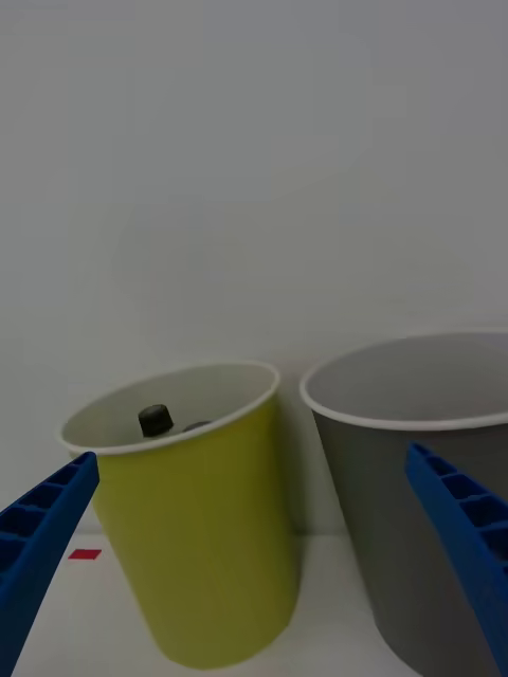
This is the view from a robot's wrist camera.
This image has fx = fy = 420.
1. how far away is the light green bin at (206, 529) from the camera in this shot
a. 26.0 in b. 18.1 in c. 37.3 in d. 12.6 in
d
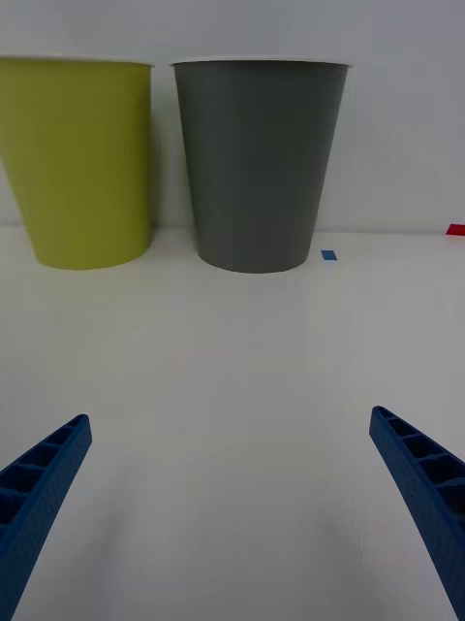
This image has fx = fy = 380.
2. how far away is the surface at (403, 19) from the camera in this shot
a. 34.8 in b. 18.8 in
b
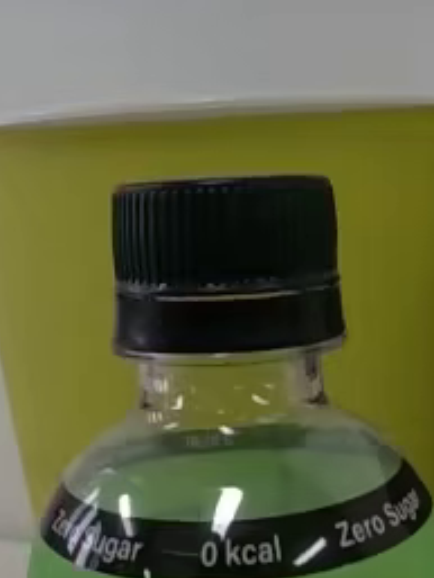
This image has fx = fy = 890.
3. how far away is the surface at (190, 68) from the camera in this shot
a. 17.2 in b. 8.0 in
a
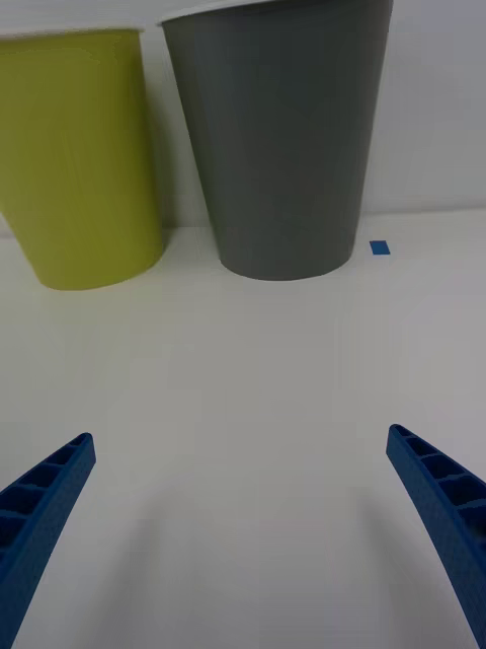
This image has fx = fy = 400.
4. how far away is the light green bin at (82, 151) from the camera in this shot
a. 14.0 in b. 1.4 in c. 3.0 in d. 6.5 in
a
